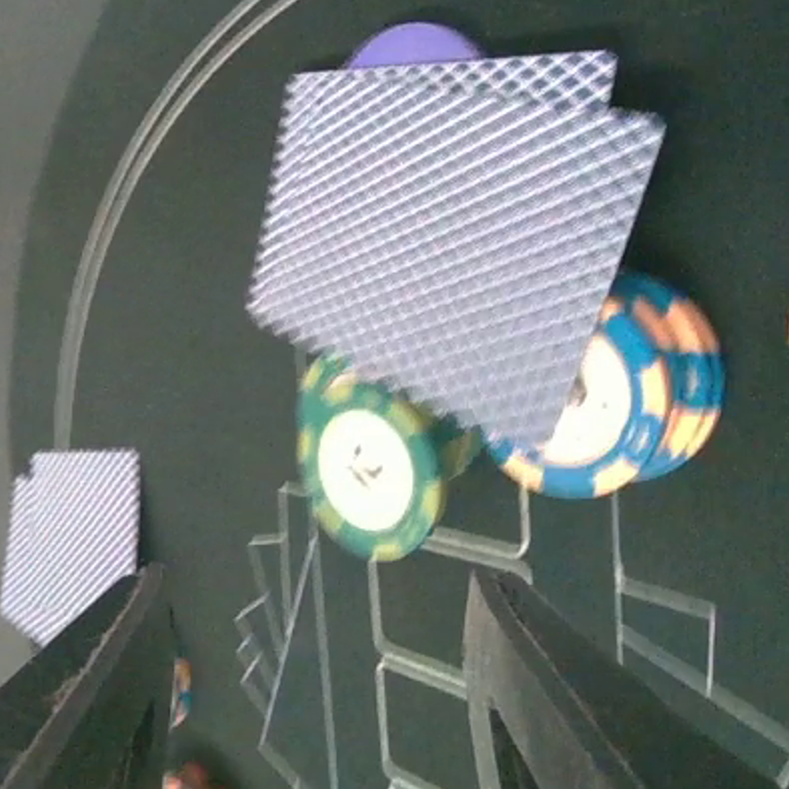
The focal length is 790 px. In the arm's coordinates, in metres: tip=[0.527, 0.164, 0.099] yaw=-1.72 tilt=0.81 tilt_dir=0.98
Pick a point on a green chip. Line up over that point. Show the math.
Green chip: pixel (369, 445)
Where the gripper would land: (581, 479)
Gap right in the picture ≈ -0.044 m
Gap up in the picture ≈ -0.001 m
Picture right, in the arm's axes = (cos(yaw), sin(yaw)) = (cos(-1.72), sin(-1.72)) = (-0.149, -0.989)
Picture up, in the arm's axes = (-sin(yaw), cos(yaw)) = (0.989, -0.149)
Move = gap right · picture right + gap up · picture up = -0.044 · (-0.149, -0.989) + (-0.001) · (0.989, -0.149) = (0.006, 0.044) m
Target = tip + move = (0.527, 0.164) + (0.006, 0.044) = (0.533, 0.208) m
Length of the move = √(0.006² + 0.044²) = 0.044 m
Lined up already (within 0.02 m)? 0.044 ≥ 0.02, so no
